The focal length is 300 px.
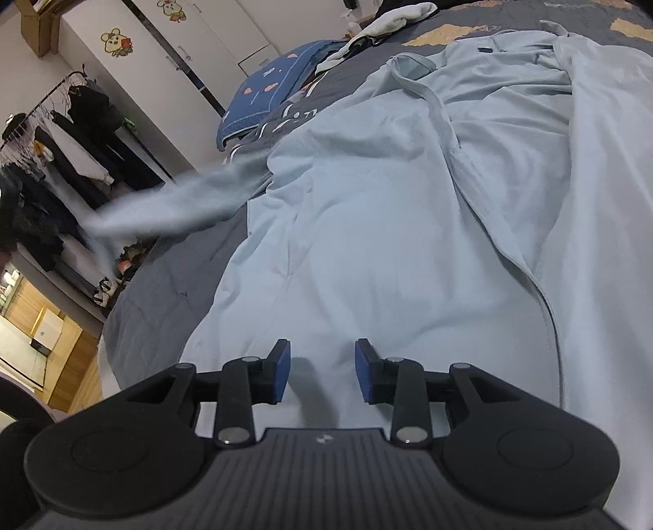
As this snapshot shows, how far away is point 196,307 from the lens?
0.29 meters

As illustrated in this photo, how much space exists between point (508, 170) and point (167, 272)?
42.8 cm

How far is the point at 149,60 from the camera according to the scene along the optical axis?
1281 millimetres

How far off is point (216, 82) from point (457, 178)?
6.658 feet

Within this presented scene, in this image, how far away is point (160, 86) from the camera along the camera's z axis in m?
1.40

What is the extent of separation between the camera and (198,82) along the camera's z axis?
1550 mm

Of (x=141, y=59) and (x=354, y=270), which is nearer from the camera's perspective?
(x=354, y=270)

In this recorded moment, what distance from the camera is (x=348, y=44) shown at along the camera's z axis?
0.74 meters

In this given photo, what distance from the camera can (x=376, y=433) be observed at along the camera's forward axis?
0.187 ft

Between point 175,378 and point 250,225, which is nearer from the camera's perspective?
point 175,378

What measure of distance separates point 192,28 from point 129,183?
3.737 feet

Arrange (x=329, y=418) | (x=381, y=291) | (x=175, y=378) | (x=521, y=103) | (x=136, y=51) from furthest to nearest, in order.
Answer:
(x=136, y=51), (x=521, y=103), (x=381, y=291), (x=329, y=418), (x=175, y=378)

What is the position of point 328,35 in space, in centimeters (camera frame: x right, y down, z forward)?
(3.7, -164.9, 162.2)

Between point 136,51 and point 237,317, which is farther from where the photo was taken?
point 136,51

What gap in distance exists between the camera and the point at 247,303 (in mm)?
235

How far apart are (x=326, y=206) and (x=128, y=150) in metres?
1.70

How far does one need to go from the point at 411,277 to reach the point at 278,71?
109.9cm

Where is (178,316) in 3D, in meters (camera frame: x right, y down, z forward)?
(-0.160, 0.046, 0.307)

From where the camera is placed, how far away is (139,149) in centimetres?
164.0

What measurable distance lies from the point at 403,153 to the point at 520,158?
108 mm

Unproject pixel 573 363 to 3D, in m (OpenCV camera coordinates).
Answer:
(0.106, 0.038, 0.093)

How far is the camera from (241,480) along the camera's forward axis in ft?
0.14

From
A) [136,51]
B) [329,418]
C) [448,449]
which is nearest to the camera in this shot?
[448,449]
